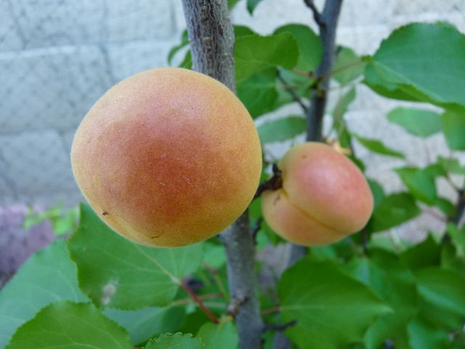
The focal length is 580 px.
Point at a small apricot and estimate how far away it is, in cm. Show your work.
Position in the image: (167, 158)
Endpoints: (71, 158), (260, 158)
Span in the image = 260 − 71 = 189 px
Physical span ≈ 4.7 cm
Depth = focal length × physical span ÷ span in the image = 580 × 4.7 ÷ 189 = 14.4 cm
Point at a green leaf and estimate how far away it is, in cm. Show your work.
Position in the image: (126, 267)
Endpoints: (68, 248), (179, 281)
Span in the image = √((179 − 68)² + (281 − 248)²) = 116 px
Physical span ≈ 4.1 cm
Depth = focal length × physical span ÷ span in the image = 580 × 4.1 ÷ 116 = 20.5 cm
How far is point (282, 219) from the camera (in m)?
0.20
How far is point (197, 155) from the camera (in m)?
0.14
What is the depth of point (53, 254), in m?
0.22
